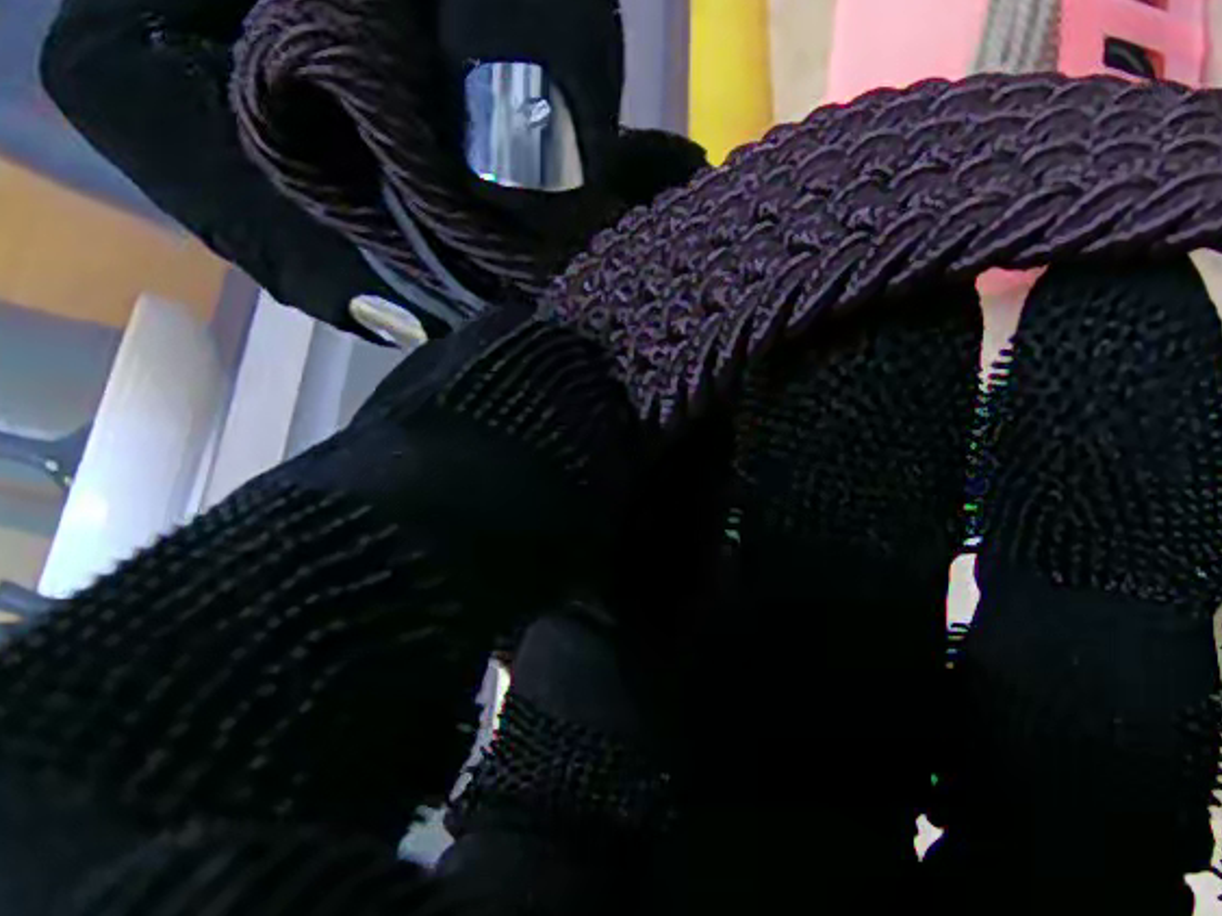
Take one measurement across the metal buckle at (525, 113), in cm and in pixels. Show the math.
Actual size ~ 1.4 cm
Edge pixels: (525, 64), (525, 189)
Size in the image = 189 - 64 = 125 px
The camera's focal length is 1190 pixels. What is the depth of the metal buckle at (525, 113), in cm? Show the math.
Depth = focal length * actual size / size in the image = 1190 * 1.4 / 125 = 13.3 cm
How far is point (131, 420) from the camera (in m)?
0.487
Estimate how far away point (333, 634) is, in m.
0.068
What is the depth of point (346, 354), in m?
0.550
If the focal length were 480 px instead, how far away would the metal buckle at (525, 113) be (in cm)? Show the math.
Depth = focal length * actual size / size in the image = 480 * 1.4 / 125 = 5.4 cm
